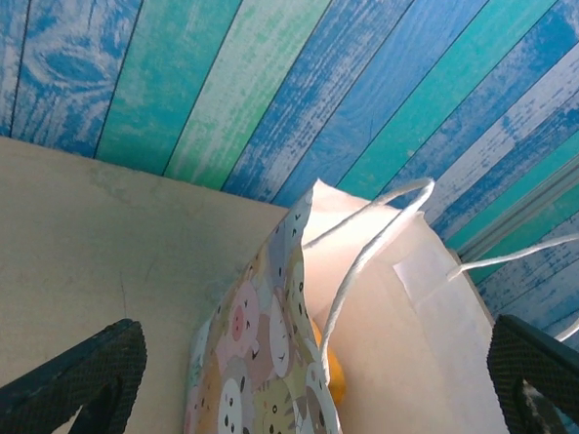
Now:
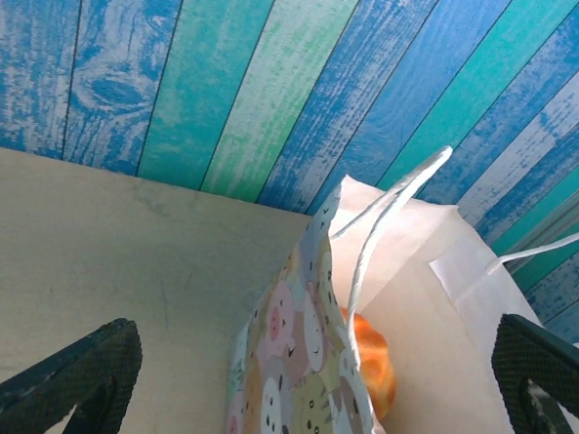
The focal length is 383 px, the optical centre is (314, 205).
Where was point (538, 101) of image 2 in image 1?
[502, 105]
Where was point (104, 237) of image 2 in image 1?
[58, 223]
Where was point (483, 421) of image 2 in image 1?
[436, 419]
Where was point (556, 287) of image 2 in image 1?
[505, 280]
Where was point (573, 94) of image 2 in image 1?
[534, 100]
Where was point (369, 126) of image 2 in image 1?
[339, 119]
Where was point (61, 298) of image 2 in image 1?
[8, 289]
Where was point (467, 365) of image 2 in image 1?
[424, 365]
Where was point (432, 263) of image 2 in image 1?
[395, 266]
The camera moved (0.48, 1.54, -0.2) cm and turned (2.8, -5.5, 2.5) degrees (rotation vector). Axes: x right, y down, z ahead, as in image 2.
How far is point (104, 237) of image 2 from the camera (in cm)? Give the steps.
Match in image 1: (58, 223)
Lens distortion: small
Without the rotation = (58, 223) rotated by (-2.8, 5.5, -2.5) degrees = (109, 250)
Shift in y = 250 - 237 = 13 px
Pixels from centre = 250 - 205 = 45 px
Depth = (focal length · move down - pixels from centre · move ahead) / shift = (383 · 1.54 - 45 · (-0.2)) / 13 = (589.82 - (-9)) / 13 = 598.82 / 13 = 46.1 cm
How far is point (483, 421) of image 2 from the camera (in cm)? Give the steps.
Match in image 1: (436, 419)
Lens distortion: small
Without the rotation = (436, 419) rotated by (-2.8, 5.5, -2.5) degrees = (493, 446)
Shift in y = 446 - 421 = 25 px
Pixels from centre = 446 - 205 = 241 px
Depth = (focal length · move down - pixels from centre · move ahead) / shift = (383 · 1.54 - 241 · (-0.2)) / 25 = (589.82 - (-48.2)) / 25 = 638.02 / 25 = 25.5 cm
